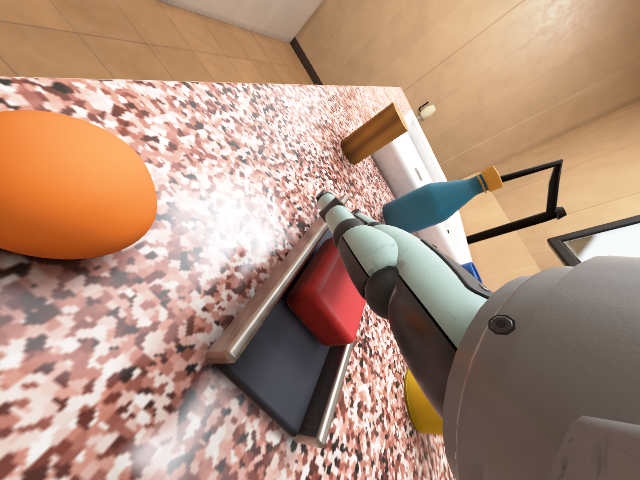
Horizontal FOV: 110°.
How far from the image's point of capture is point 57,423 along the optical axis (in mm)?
76

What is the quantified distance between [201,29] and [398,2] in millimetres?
1823

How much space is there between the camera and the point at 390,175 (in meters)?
0.457

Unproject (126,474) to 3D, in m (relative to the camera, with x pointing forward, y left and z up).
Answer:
(0.083, 0.071, -0.086)

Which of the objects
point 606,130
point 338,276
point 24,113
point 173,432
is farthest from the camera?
point 606,130

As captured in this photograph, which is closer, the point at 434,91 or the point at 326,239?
the point at 326,239

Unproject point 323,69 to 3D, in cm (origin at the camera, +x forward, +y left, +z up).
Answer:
(259.9, -4.0, 196.6)

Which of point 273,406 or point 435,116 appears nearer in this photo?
point 273,406

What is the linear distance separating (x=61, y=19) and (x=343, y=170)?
56.76 inches

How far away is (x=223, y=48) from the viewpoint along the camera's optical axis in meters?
1.626

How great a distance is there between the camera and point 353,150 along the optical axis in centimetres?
34.2

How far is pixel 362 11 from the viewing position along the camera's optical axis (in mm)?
2224

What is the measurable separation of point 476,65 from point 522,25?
0.364 metres

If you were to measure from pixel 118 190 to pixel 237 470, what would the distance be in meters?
0.134

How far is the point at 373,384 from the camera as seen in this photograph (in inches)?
8.20

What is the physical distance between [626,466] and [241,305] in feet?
0.472

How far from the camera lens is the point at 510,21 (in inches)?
75.64

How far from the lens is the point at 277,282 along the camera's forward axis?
0.138 meters

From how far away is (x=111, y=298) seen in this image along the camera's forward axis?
0.096 meters

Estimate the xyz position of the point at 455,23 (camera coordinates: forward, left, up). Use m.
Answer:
(2.042, -1.227, 1.961)

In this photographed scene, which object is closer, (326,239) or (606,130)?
(326,239)

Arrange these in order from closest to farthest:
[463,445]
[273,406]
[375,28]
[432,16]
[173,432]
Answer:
[463,445] < [173,432] < [273,406] < [432,16] < [375,28]

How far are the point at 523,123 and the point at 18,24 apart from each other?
3407 millimetres
